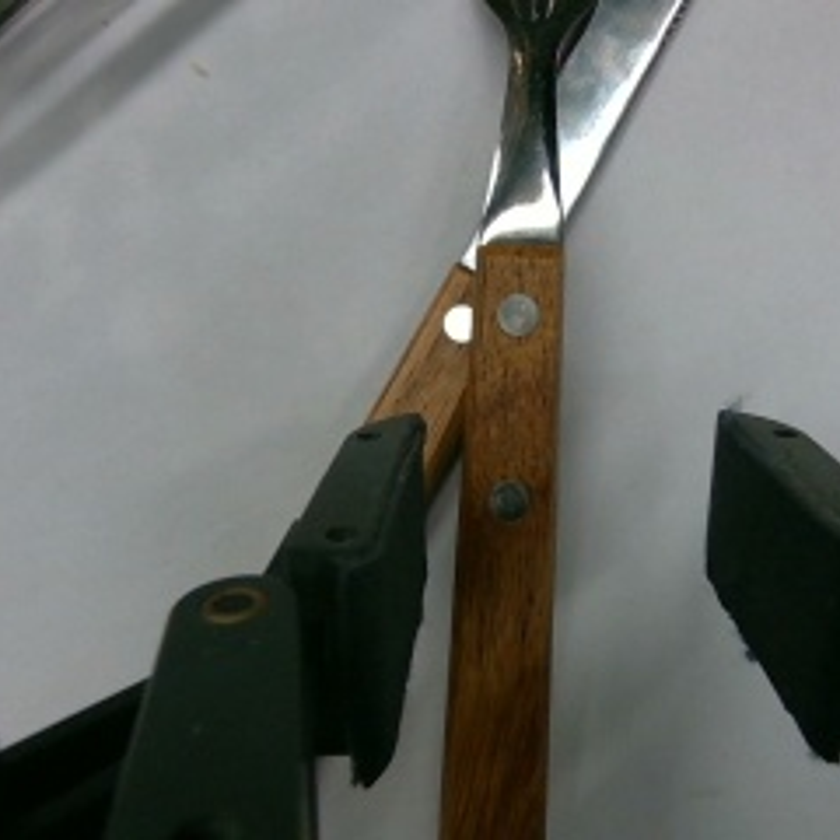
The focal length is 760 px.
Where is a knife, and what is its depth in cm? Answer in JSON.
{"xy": [624, 61], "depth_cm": 13.5}
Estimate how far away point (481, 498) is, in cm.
9.6
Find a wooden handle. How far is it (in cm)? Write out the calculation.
Pixel: (495, 785)
Edges: (461, 540), (556, 545)
Size in pixels = √((556 - 461)² + (545 - 540)²) = 95 px
Physical size ≈ 1.2 cm
Distance = focal length · physical size / size in pixels = 760 · 1.2 / 95 = 9.6 cm
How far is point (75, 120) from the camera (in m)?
0.14
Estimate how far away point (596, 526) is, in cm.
12.7
